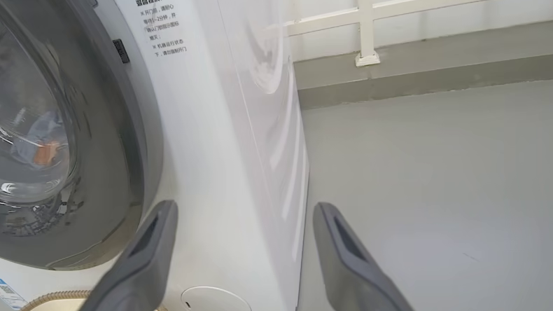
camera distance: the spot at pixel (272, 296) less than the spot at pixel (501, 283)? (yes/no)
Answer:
Yes.
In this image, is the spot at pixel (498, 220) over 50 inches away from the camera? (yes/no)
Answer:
No.
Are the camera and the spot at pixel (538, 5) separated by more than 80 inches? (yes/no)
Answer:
No.
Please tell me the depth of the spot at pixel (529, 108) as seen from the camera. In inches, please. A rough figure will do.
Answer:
33 inches.
